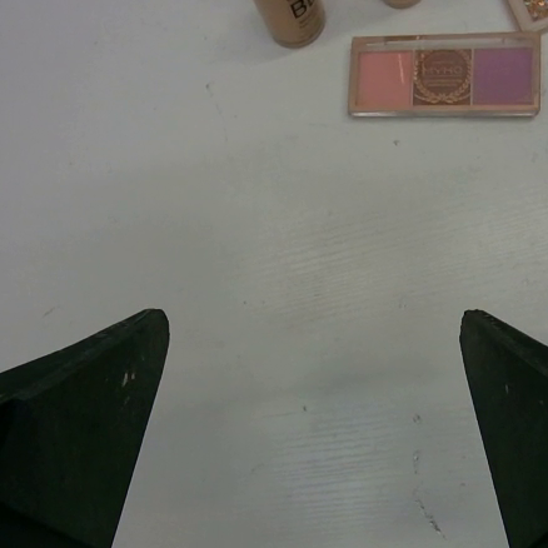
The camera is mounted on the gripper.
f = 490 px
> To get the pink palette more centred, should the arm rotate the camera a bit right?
yes
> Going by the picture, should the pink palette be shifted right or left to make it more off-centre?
right
